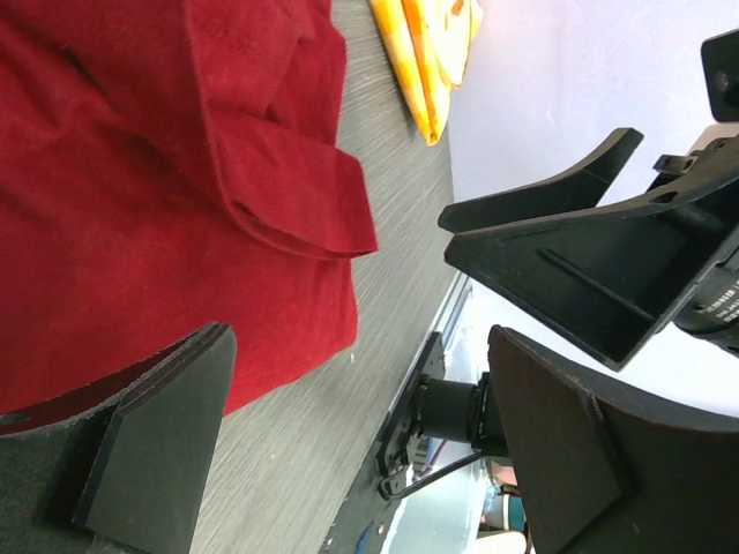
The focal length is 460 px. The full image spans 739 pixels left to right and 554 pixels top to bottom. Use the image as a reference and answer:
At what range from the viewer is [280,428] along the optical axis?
0.893 feet

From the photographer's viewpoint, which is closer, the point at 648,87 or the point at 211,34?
the point at 211,34

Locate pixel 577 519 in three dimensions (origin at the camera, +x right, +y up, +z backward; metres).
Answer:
(0.040, -0.047, -0.087)

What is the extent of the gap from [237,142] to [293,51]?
92 mm

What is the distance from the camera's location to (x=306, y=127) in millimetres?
263

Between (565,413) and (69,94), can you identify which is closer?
(565,413)

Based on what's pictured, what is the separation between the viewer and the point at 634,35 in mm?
510

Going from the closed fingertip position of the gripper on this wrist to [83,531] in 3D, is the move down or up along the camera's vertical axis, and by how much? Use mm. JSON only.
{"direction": "down", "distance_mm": 22}

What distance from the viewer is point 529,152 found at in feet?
2.018

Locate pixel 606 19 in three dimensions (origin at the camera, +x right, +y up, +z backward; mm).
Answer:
(270, 298, -512)

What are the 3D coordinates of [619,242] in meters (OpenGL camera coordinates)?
(0.094, 0.014, -0.171)

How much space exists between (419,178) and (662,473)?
1.479ft

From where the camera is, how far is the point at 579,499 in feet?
0.284

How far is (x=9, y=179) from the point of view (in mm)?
126

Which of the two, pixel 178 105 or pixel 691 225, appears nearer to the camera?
pixel 178 105

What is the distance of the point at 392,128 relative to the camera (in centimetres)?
41.2

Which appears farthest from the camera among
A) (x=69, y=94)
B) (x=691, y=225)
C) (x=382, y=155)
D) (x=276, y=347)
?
(x=382, y=155)

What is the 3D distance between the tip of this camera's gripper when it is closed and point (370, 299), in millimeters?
235

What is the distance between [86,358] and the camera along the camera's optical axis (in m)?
0.150

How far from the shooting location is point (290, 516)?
28.6cm

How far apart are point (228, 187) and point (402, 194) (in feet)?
0.993

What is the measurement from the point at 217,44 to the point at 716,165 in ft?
0.621

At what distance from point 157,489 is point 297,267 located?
0.493 ft

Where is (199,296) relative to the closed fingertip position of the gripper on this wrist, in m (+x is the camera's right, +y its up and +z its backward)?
(-0.066, 0.011, -0.035)

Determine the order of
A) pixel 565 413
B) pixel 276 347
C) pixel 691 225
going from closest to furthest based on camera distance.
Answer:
pixel 565 413 → pixel 691 225 → pixel 276 347

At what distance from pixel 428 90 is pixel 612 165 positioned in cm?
21.6

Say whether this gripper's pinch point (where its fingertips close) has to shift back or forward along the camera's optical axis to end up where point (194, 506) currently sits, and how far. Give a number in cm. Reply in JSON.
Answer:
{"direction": "back", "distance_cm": 3.5}
